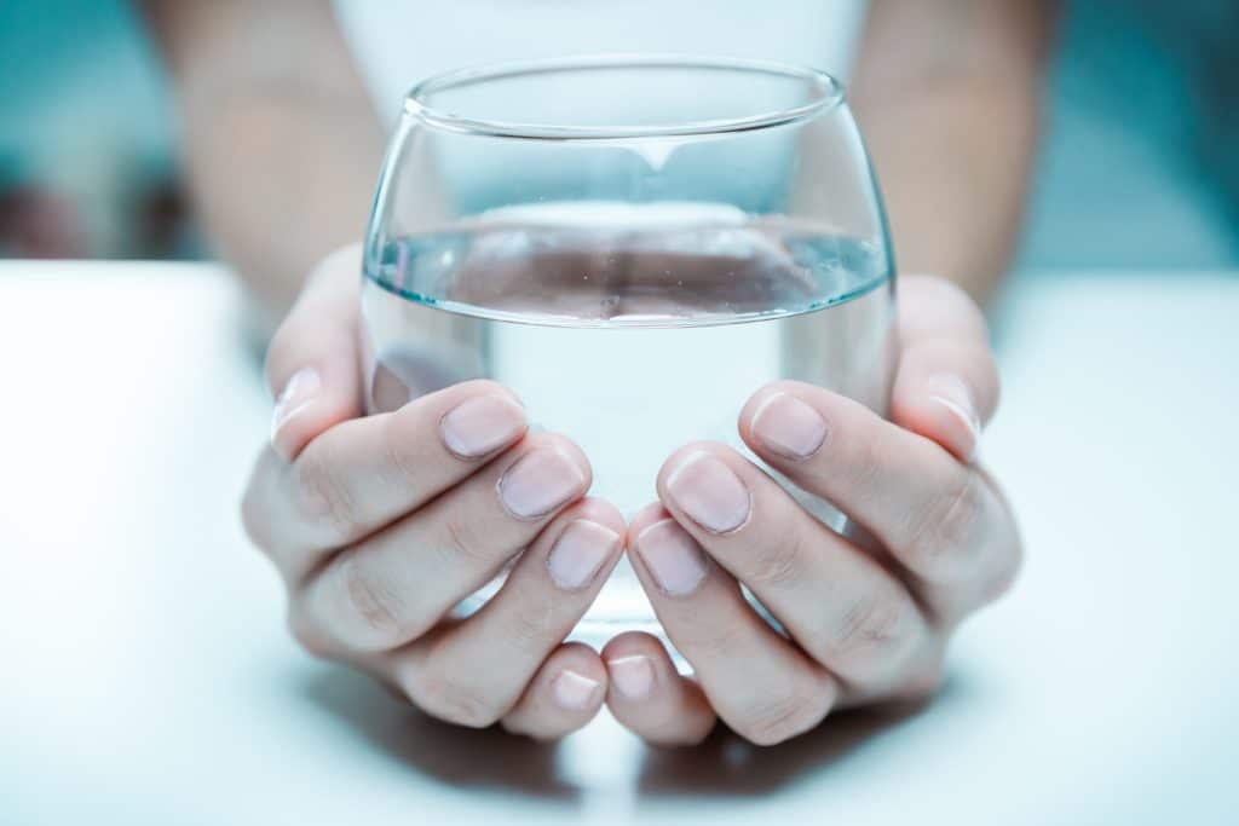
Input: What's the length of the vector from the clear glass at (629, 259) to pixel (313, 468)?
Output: 2.7 in
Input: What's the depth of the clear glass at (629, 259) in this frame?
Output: 14.4 in
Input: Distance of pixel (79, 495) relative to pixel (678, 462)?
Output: 8.4 in
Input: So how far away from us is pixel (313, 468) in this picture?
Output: 14.8 in
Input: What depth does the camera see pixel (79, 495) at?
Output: 19.6 in
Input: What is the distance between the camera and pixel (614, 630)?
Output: 14.8 in
